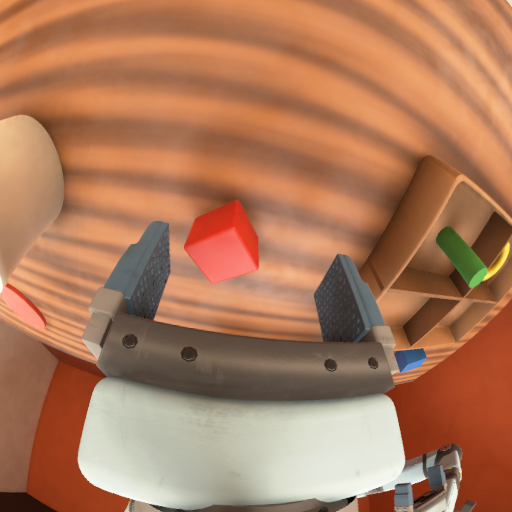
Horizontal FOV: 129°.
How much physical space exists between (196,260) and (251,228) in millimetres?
43

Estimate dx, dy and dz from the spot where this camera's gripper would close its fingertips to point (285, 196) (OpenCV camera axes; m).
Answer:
(0.023, -0.043, 0.014)

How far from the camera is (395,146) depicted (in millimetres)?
117

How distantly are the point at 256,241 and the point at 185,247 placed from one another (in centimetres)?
4.9

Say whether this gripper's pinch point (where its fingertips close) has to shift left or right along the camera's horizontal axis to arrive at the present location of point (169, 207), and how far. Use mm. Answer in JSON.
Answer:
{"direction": "left", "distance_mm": 57}

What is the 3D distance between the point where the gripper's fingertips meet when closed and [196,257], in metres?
0.032

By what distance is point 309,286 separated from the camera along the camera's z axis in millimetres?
202

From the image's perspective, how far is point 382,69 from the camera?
0.282 ft

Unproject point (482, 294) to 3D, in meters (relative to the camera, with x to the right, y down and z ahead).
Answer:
(0.294, 0.050, 0.186)

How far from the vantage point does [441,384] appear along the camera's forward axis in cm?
218.3

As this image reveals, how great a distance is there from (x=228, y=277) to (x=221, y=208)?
4.5cm

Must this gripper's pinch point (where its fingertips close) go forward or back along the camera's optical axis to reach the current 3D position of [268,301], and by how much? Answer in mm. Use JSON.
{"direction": "forward", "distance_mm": 84}

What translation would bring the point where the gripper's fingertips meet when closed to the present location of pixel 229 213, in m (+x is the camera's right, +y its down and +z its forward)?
(-0.013, -0.030, 0.002)

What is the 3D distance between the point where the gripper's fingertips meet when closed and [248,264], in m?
0.005

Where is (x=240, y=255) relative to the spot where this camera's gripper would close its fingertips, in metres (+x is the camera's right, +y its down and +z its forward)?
(-0.006, -0.005, 0.000)

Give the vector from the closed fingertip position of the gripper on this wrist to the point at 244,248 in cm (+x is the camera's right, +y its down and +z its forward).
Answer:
(-0.3, -0.9, -0.3)

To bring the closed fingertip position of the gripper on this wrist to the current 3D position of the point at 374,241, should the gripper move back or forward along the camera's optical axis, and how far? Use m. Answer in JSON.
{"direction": "forward", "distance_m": 0.037}

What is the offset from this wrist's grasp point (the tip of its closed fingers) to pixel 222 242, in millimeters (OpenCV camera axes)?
(-15, -12, -6)

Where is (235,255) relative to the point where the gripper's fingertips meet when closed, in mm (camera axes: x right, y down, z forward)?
(-9, -5, 0)

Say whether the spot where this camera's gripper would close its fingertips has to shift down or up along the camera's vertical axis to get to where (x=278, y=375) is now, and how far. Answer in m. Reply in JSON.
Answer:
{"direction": "down", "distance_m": 0.030}
